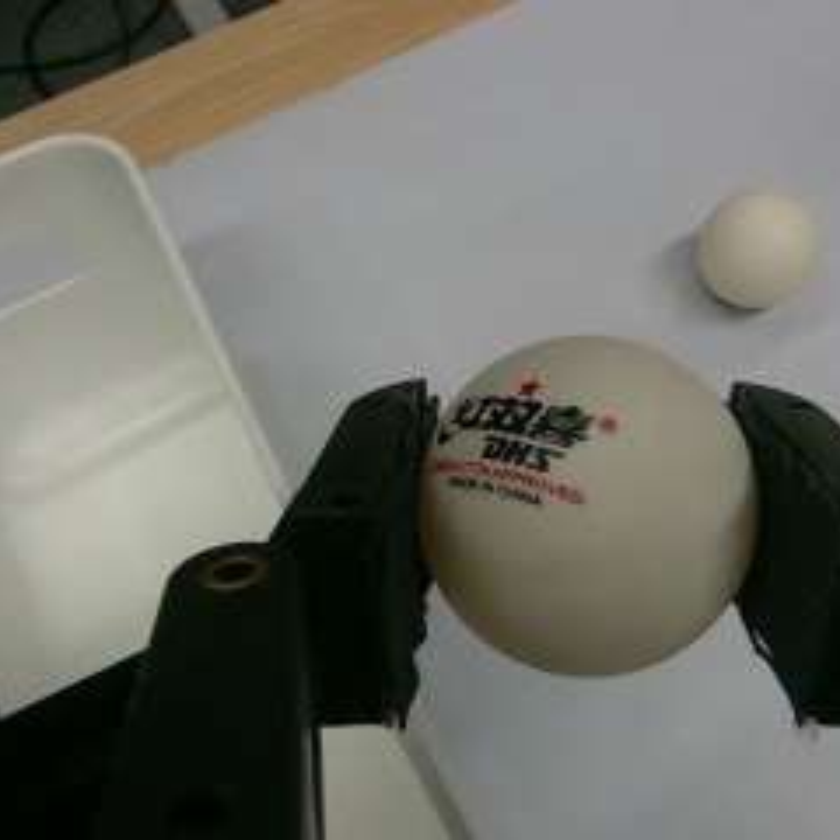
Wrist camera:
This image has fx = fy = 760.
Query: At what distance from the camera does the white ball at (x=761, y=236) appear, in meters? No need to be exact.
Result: 0.24 meters
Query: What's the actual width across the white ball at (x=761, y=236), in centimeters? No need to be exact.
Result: 4 centimeters
